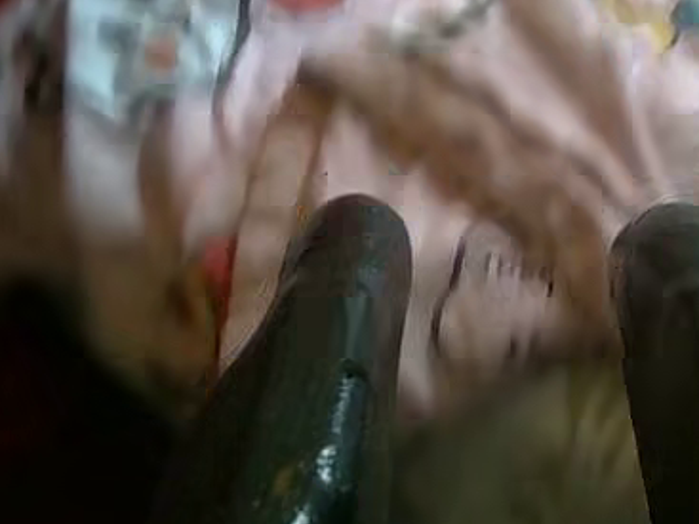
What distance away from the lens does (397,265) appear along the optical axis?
0.304 ft

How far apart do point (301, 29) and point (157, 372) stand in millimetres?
219

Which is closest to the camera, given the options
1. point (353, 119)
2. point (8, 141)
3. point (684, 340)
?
point (684, 340)

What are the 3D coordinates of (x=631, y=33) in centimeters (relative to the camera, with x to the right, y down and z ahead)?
(15.1, -12.3, 38.6)

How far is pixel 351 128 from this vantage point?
1.206 ft

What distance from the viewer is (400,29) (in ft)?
1.231

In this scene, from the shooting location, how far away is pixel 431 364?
0.303m

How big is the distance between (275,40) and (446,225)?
0.665ft

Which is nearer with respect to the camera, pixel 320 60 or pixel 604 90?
pixel 604 90

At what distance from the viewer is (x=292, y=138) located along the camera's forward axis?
0.383m

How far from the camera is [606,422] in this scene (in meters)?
0.301

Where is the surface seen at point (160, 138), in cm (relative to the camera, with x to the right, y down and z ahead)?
(-9.8, -6.5, 40.8)

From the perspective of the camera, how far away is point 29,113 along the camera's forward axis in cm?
43.9

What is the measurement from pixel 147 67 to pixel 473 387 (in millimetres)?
265

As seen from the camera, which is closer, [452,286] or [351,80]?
[452,286]

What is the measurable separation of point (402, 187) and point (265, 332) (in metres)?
0.273

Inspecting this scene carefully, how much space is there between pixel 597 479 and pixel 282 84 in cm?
25.8

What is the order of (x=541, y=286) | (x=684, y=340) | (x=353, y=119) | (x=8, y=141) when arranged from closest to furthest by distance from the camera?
1. (x=684, y=340)
2. (x=541, y=286)
3. (x=353, y=119)
4. (x=8, y=141)

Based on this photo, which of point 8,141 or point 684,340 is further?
point 8,141

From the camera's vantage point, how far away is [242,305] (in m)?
0.353

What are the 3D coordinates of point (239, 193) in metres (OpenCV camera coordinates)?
(-0.054, -0.034, 0.378)

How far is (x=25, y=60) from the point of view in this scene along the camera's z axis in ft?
1.530

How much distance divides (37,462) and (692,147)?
0.741 m
